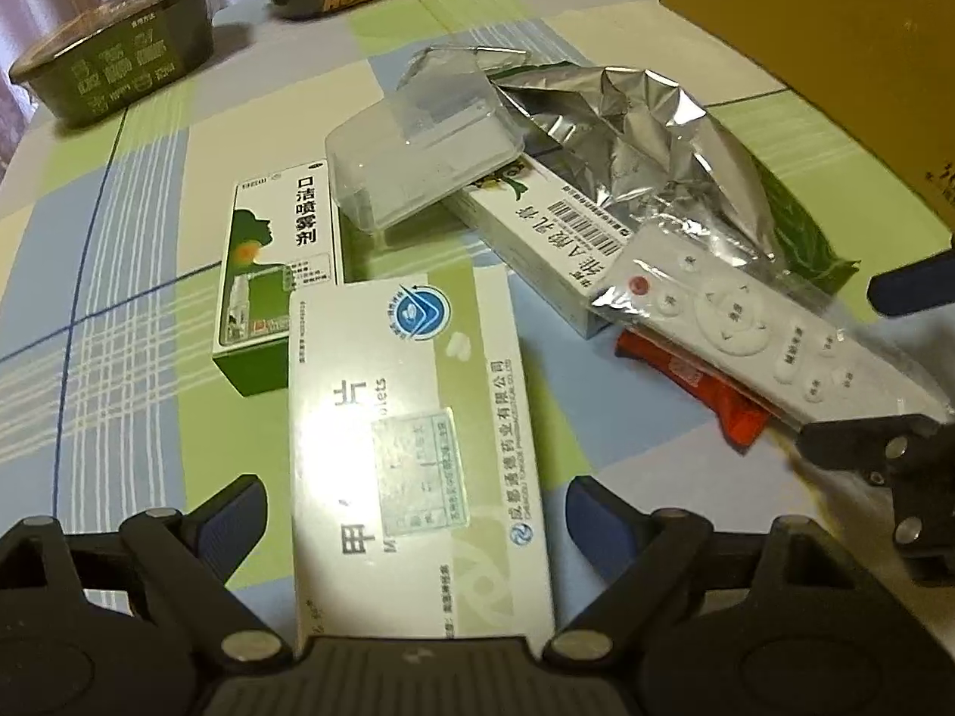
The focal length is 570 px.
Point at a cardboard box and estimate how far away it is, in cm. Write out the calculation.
Position in the image: (415, 480)
Edge pixels: (291, 473), (534, 455)
Span in the image = √((534 − 291)² + (473 − 455)²) = 244 px
True span ≈ 6.6 cm
Depth = focal length × true span ÷ span in the image = 570 × 6.6 ÷ 244 = 15.4 cm
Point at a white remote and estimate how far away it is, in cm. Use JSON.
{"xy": [760, 337], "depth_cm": 15.8}
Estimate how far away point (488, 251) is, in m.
0.25
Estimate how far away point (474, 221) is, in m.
0.25
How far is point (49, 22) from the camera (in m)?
0.99
